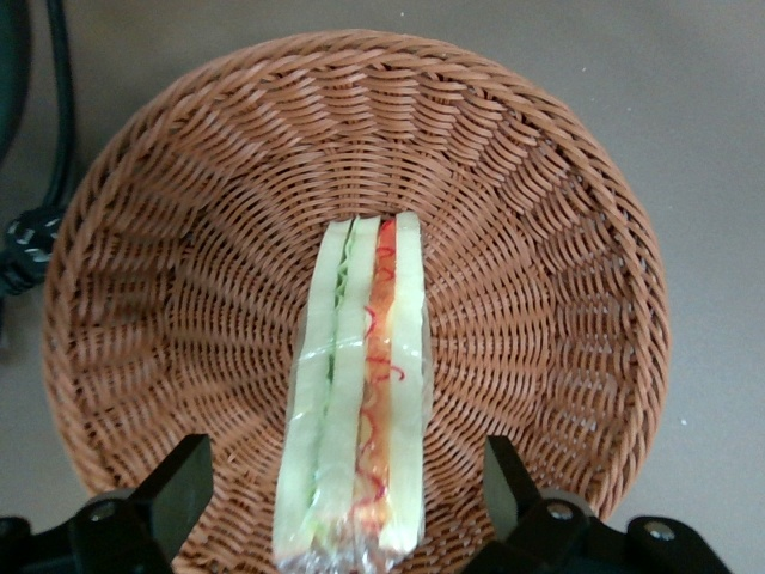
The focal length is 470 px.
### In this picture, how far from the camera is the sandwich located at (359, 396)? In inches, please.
I'd estimate 6.7 inches.

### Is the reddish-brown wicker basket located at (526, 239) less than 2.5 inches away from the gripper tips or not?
no

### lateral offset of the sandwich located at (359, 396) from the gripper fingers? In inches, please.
0.1 inches to the right, more or less.

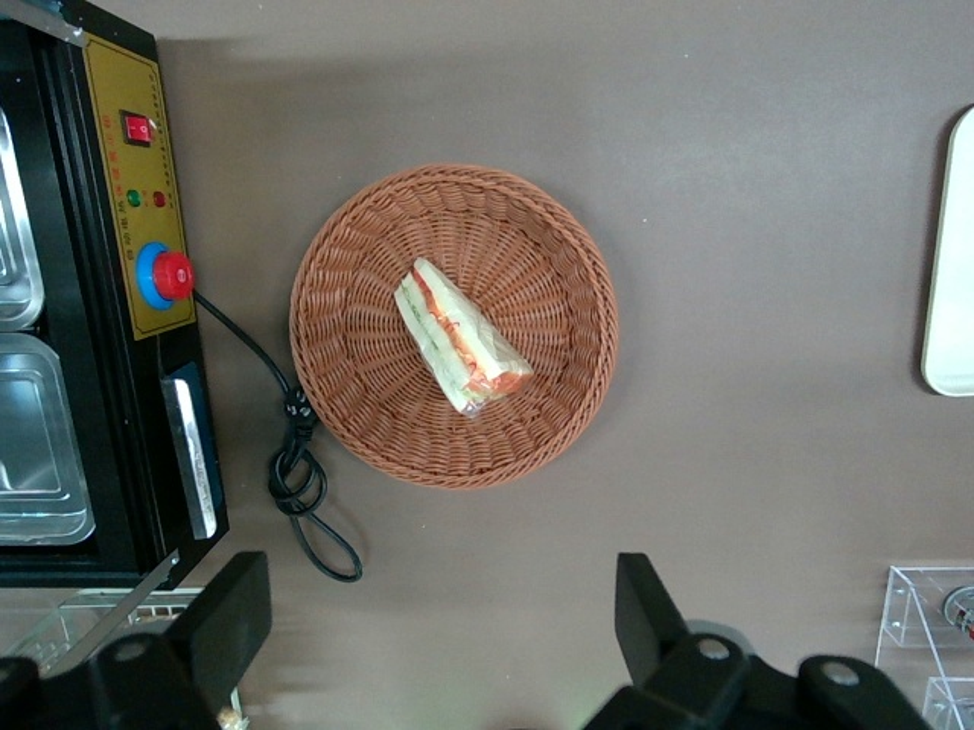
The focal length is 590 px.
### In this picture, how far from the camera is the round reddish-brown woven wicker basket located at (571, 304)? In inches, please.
I'd estimate 21.5 inches.

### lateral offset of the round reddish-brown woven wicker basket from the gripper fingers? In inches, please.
3.5 inches to the right, more or less.

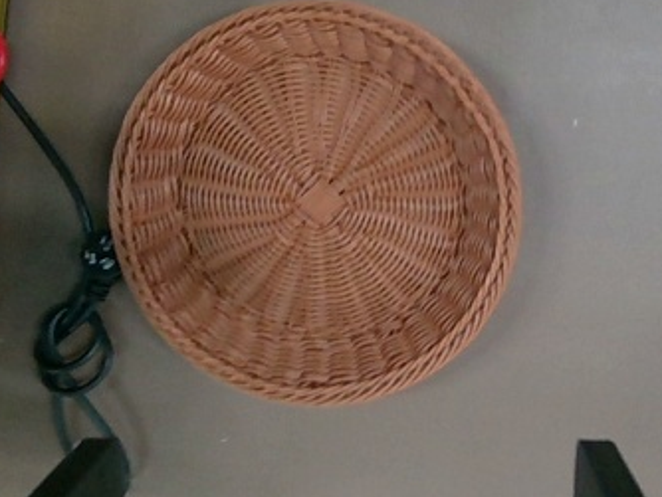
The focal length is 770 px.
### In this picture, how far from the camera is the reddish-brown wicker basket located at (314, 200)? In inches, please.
I'd estimate 22.9 inches.

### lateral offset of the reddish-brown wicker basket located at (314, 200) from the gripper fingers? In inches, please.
2.3 inches to the left, more or less.

